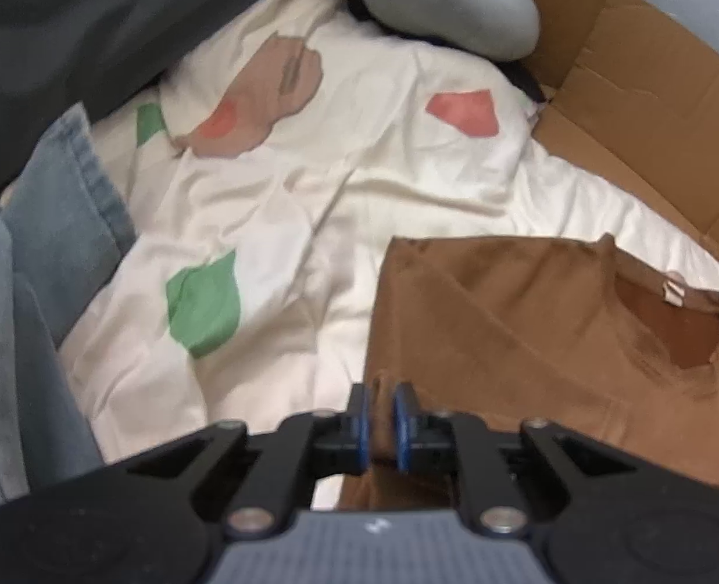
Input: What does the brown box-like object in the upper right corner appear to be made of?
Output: It appears to be made of cardboard.
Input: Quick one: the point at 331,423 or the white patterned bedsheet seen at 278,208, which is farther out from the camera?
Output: the white patterned bedsheet seen at 278,208
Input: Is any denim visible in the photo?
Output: Yes, on the left side.
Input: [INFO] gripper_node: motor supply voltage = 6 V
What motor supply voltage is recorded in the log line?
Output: The recorded motor supply voltage is 6 V.
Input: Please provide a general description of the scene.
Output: A brown garment lies on rumpled white fabric printed with green, red and brown shapes. Blue denim is visible on the left, and part of a cardboard box is in the upper right. A dark two-fingered gripper extends into view from the bottom.
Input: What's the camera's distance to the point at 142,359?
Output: 19.9 cm
